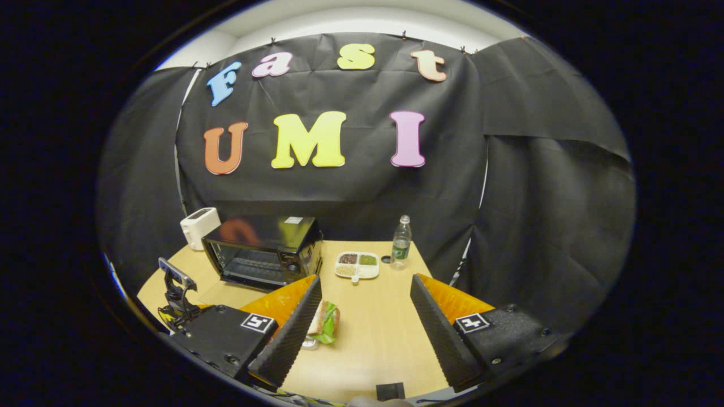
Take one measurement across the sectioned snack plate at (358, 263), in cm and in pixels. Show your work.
Physical size ≈ 16.2 cm
Edge pixels: (335, 264), (379, 266)
Size in pixels = sqrt((379 - 335)^2 + (266 - 264)^2) = 44 px
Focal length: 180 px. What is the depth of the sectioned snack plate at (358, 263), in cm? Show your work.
Depth = focal length * physical size / size in pixels = 180 * 16.2 / 44 = 66.3 cm
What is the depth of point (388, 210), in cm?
84.3
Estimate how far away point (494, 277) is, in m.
0.67
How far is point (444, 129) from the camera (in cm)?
72.9
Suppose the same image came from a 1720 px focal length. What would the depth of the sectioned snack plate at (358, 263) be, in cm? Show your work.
Depth = focal length * physical size / size in pixels = 1720 * 16.2 / 44 = 633.3 cm
